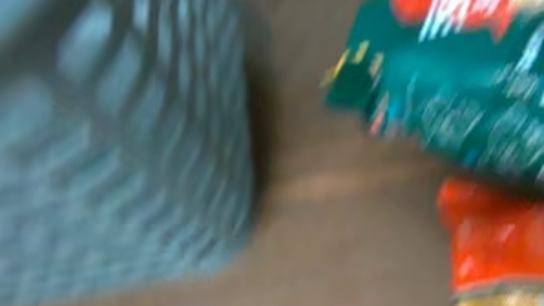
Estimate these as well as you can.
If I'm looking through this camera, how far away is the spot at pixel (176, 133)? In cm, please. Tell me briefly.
Relative to the camera, the spot at pixel (176, 133) sits at a depth of 27.0 centimetres.
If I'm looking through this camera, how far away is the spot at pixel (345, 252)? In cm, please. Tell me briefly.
Relative to the camera, the spot at pixel (345, 252) sits at a depth of 39.1 centimetres.
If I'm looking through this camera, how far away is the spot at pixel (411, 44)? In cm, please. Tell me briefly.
Relative to the camera, the spot at pixel (411, 44) sits at a depth of 34.9 centimetres.
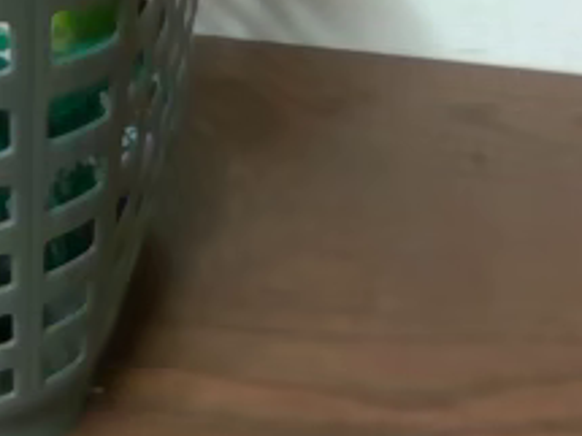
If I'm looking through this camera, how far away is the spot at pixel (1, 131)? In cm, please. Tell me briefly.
Relative to the camera, the spot at pixel (1, 131) sits at a depth of 21.9 centimetres.
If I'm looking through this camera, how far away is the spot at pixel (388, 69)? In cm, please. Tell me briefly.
Relative to the camera, the spot at pixel (388, 69) sits at a depth of 60.1 centimetres.
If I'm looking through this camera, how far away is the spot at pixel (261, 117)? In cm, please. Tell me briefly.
Relative to the camera, the spot at pixel (261, 117) sits at a depth of 52.4 centimetres.
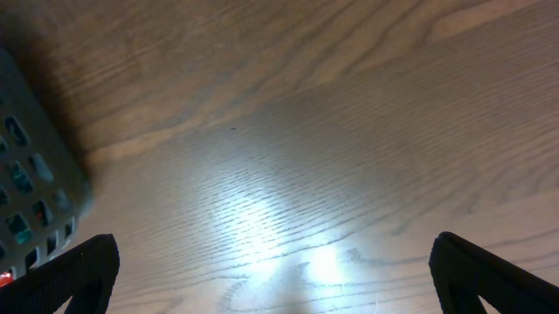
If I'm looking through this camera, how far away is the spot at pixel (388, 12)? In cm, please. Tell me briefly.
Relative to the camera, the spot at pixel (388, 12) sits at a depth of 24.2 centimetres.
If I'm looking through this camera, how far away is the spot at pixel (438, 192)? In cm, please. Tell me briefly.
Relative to the camera, the spot at pixel (438, 192) sits at a depth of 29.0 centimetres.
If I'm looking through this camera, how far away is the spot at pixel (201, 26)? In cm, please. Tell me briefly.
Relative to the camera, the spot at pixel (201, 26) sits at a depth of 25.2 centimetres.
